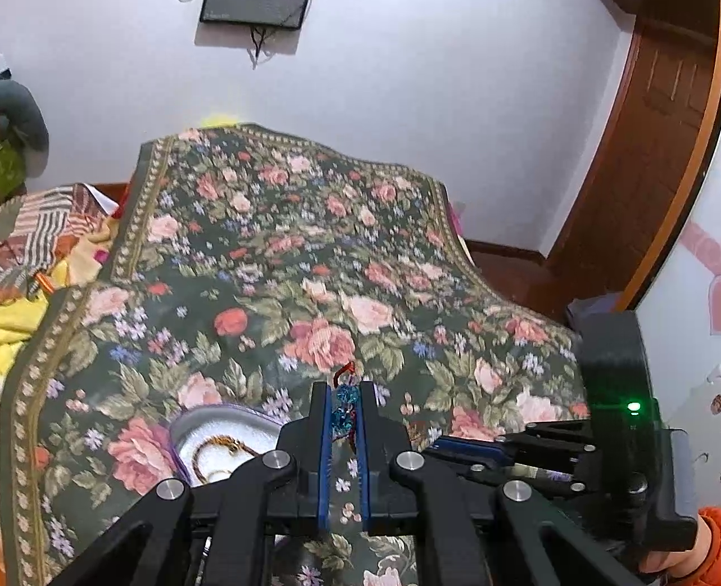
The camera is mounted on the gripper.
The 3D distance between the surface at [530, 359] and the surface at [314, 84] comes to 132.9 cm.
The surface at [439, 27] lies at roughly 115.3 cm from the camera.
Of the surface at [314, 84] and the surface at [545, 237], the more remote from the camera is the surface at [545, 237].
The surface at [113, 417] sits 18.0 cm from the camera.
